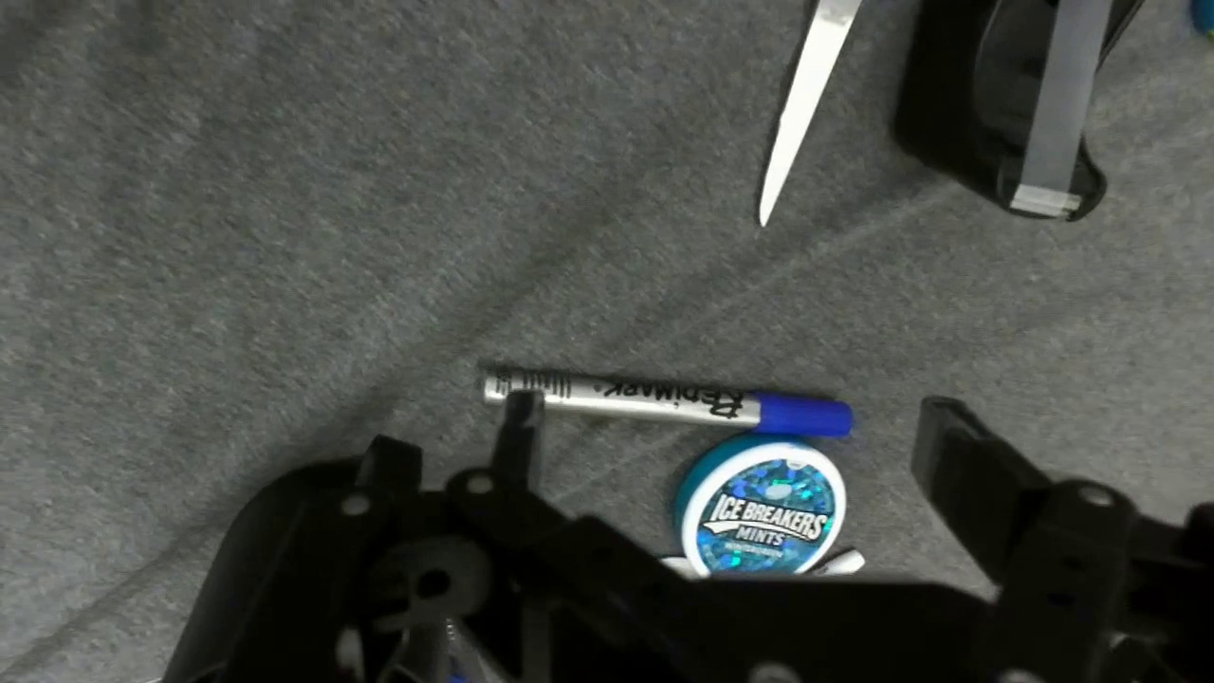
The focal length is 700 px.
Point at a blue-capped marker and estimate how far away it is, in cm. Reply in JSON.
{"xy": [635, 398], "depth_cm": 28.1}
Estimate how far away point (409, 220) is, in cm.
24.7
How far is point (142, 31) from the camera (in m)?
0.21
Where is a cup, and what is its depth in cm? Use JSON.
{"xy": [251, 541], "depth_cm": 23.6}
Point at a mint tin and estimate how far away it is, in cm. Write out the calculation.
Location: (767, 507)
Endpoints: (672, 506), (845, 502)
Apparent span = sqrt((845 - 672)**2 + (506 - 502)**2) = 173 px
Physical span ~ 7.9 cm
Distance from the camera = focal length * physical span / apparent span = 700 * 7.9 / 173 = 32.0 cm
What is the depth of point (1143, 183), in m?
0.31
